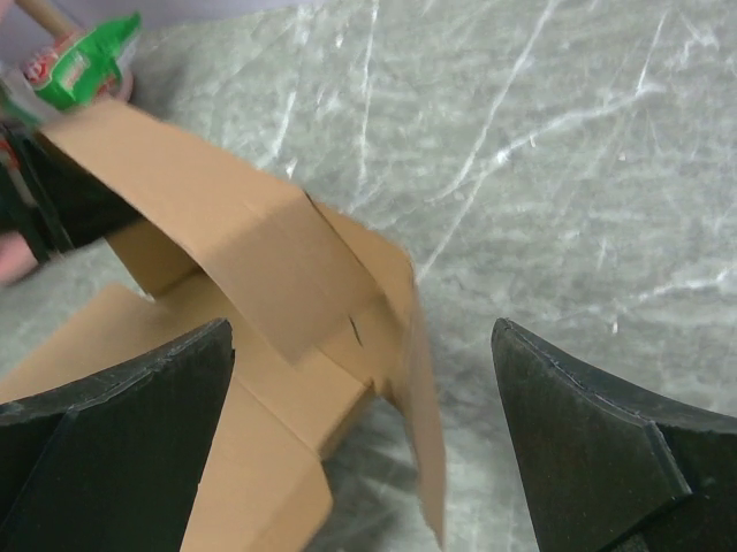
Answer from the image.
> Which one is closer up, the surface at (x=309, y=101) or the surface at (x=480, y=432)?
the surface at (x=480, y=432)
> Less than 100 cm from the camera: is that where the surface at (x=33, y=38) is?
yes
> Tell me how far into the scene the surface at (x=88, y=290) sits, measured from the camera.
approx. 55.3 cm
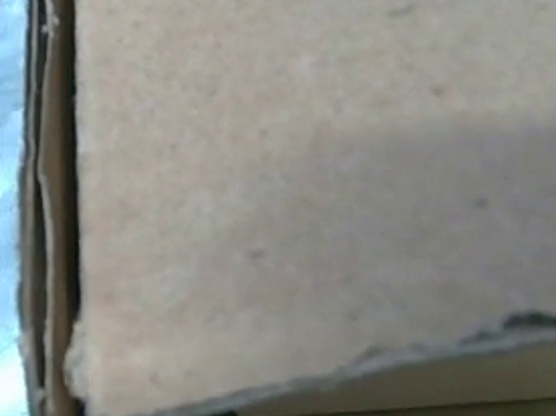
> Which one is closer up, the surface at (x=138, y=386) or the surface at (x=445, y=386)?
the surface at (x=138, y=386)
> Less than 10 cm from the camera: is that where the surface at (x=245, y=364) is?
yes
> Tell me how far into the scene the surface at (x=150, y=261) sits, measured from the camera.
approx. 6.9 cm
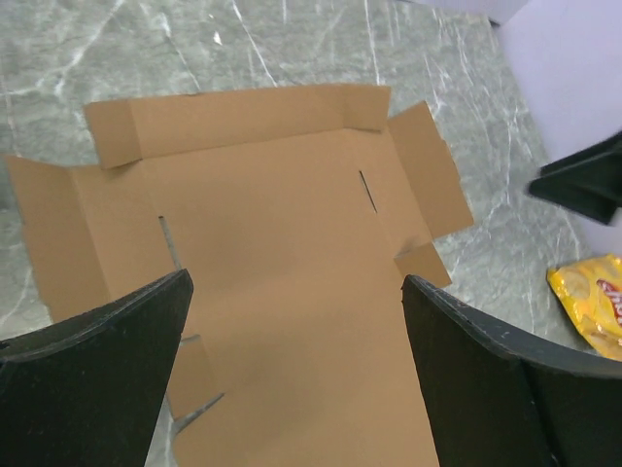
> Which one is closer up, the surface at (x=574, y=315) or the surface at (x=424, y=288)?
the surface at (x=424, y=288)
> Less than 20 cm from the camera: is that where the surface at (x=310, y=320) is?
no
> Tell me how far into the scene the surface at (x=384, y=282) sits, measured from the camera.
approx. 47.3 cm
